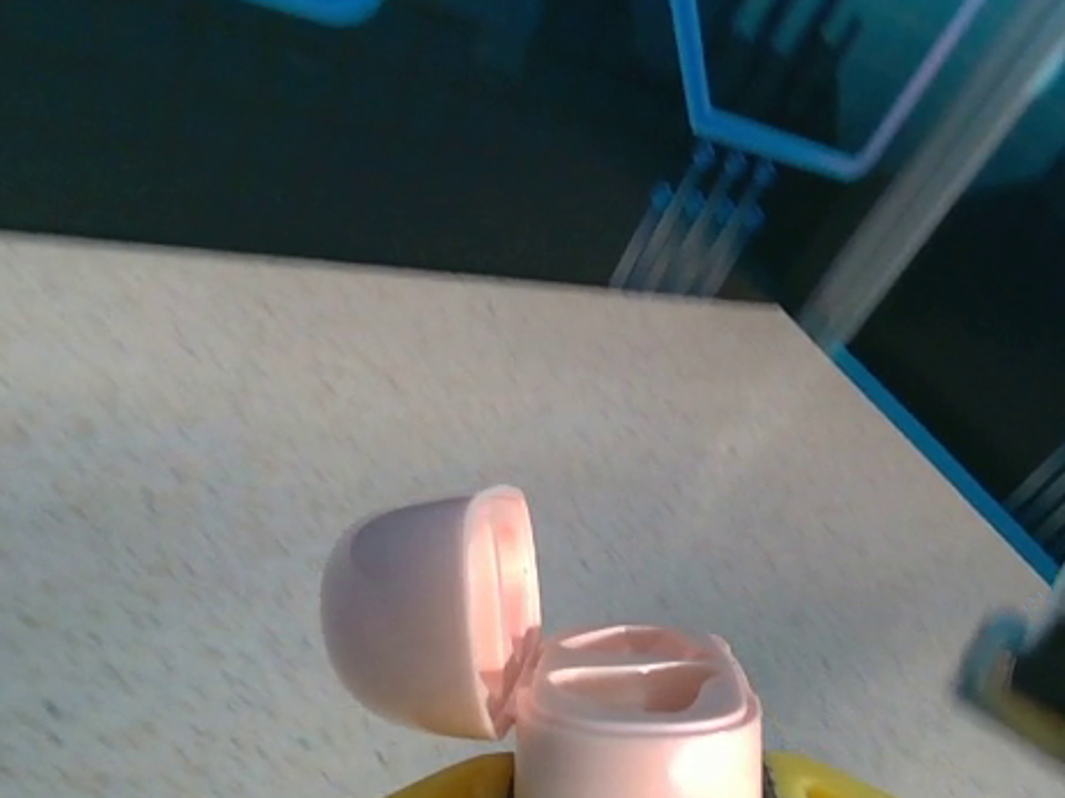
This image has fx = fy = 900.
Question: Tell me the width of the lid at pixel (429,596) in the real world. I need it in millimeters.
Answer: 22

